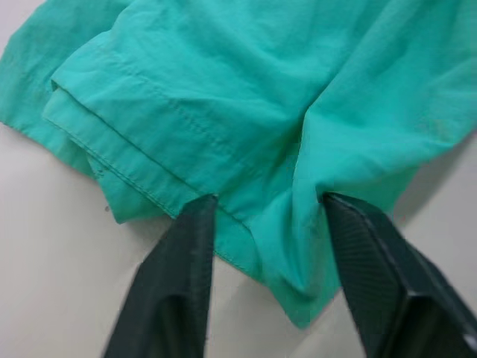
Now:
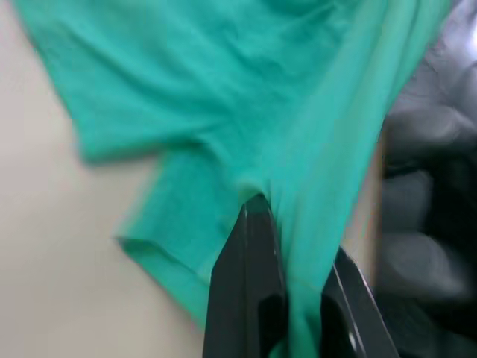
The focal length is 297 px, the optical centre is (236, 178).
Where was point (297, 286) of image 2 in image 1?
moved
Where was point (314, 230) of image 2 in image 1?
moved
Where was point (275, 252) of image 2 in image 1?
on the gripper
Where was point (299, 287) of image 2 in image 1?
moved
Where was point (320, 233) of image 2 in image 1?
moved
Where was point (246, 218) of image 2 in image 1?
on the gripper
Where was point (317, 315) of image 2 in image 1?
on the gripper
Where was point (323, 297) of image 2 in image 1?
on the gripper
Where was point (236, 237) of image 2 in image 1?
on the gripper
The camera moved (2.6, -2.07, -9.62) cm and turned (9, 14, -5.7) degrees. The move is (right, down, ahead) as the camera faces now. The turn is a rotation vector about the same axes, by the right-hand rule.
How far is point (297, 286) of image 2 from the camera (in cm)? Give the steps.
Same point in image 1: it moved, so can't triangulate
Depth ≈ 6.4 cm
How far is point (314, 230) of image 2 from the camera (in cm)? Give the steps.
Same point in image 1: it moved, so can't triangulate
Depth ≈ 7.0 cm
